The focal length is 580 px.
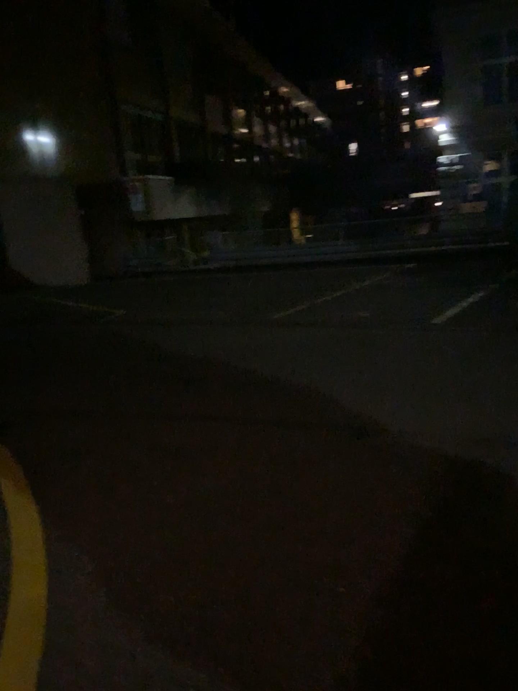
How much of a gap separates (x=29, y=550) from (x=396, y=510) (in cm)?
183

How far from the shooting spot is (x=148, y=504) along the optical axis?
125 inches

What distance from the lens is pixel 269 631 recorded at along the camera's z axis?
213 centimetres

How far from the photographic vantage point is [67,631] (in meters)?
2.19

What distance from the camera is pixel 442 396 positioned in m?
4.64

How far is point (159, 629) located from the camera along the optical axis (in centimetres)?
218

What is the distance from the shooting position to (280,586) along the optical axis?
7.85 feet

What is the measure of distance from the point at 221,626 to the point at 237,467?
1.47m

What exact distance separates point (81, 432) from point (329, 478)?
217 cm

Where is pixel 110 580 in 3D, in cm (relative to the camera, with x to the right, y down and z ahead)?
(-64, 105, 250)

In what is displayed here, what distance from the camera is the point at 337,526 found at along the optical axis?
283 centimetres

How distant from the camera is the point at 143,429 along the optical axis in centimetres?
450

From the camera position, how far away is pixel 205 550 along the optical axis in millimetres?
2688

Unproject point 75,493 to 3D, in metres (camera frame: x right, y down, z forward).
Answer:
(-1.07, 0.92, 3.38)

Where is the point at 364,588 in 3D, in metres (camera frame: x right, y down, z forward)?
(0.43, 1.02, 2.34)
